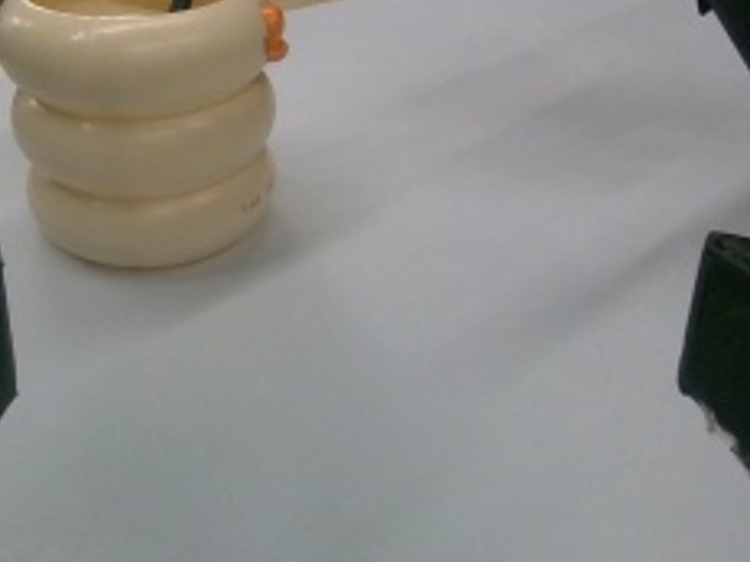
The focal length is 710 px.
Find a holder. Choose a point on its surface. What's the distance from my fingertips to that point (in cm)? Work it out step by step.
Where the fingertips would meet: at (333, 261), depth ≈ 11.4 cm
Holder: at (137, 118), depth ≈ 24.1 cm
Ahead = object depth − fingertip depth = 24.1 − 11.4 = 12.7 cm
Right of the fingertips ≈ -5.6 cm
Down from the fingertips ≈ -4.0 cm
Distance = √(ahead² + right² + down²) = √(12.7² + (-5.6)² + (-4.0)²) = 14.4 cm
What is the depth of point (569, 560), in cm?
18.1
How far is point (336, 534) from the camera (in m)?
0.187
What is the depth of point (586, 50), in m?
0.472
